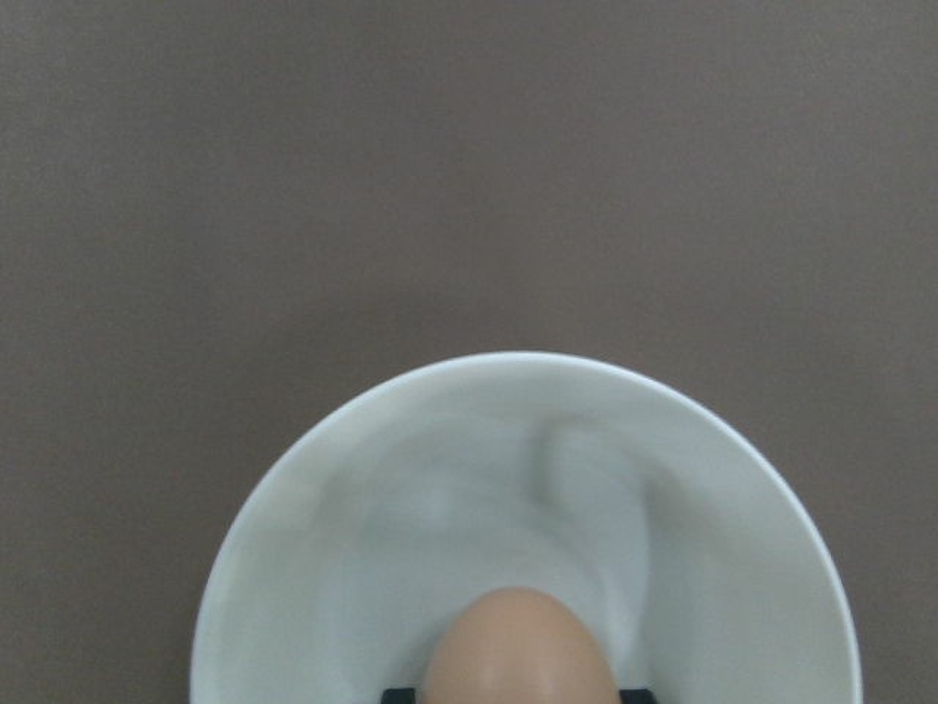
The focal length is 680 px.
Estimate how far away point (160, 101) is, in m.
0.185
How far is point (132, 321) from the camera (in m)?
0.178
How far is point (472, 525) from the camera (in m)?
0.163
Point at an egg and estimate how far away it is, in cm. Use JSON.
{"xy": [516, 649], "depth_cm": 14.0}
